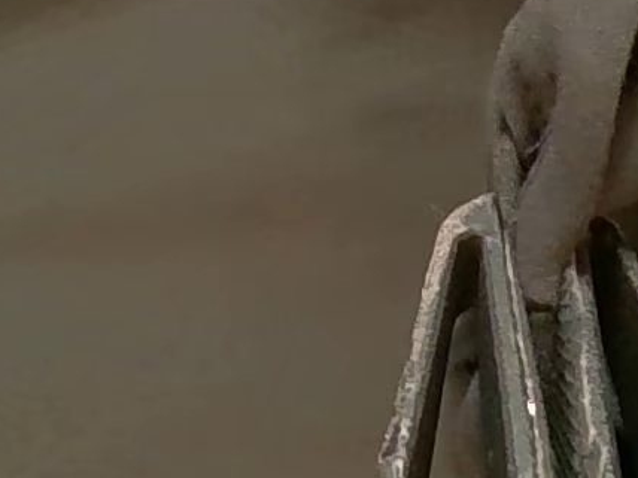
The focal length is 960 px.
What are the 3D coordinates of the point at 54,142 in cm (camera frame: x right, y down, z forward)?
(-6.0, -2.3, 23.3)

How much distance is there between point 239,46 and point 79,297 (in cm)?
6.8

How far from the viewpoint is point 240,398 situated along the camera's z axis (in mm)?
216

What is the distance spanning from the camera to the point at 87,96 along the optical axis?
233 mm

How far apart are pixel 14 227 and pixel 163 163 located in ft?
0.131

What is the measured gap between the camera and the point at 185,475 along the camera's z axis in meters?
0.217

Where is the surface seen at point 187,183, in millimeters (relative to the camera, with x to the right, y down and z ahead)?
(-29, -12, 222)

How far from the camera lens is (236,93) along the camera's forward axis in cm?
22.2

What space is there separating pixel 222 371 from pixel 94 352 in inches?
1.21

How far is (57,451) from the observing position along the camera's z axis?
22.7cm

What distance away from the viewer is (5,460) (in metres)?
0.231

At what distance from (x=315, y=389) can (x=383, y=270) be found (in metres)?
0.030

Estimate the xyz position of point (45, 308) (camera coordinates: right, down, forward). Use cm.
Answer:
(-6.2, 1.6, 23.1)

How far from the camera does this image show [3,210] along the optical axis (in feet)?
0.775

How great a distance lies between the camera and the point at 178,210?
0.728ft

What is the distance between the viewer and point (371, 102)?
214mm
